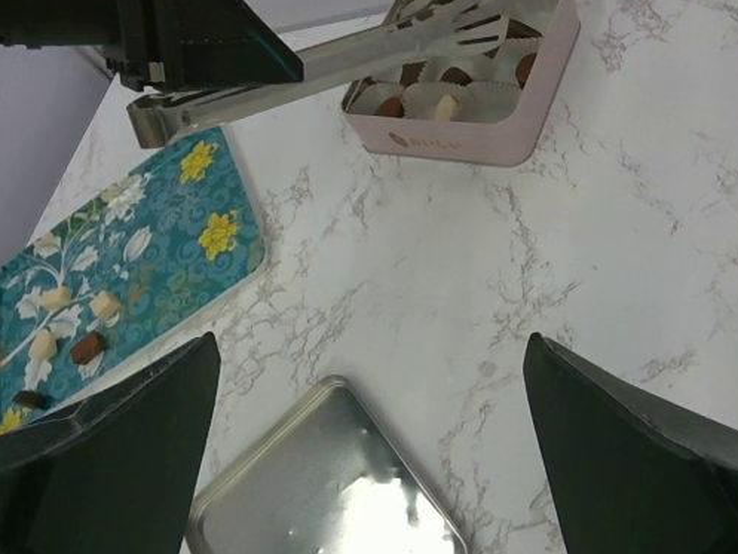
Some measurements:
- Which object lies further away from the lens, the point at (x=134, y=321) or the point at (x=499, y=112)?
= point at (x=134, y=321)
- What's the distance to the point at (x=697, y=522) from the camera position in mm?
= 69
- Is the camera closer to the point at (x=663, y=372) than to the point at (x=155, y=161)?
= yes
